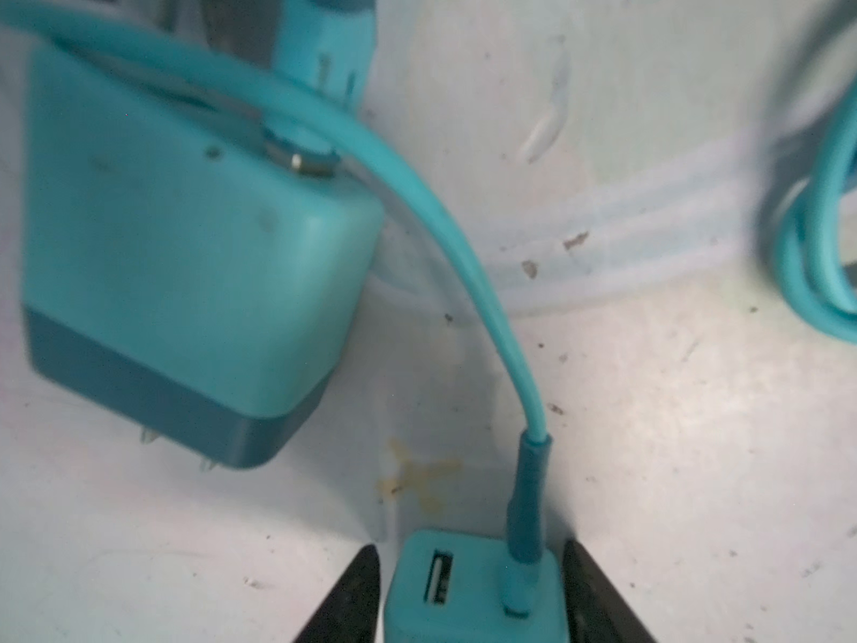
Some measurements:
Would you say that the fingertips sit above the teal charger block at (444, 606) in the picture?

yes

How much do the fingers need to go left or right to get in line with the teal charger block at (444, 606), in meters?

0.004 metres to the left

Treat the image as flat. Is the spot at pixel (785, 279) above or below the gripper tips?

above

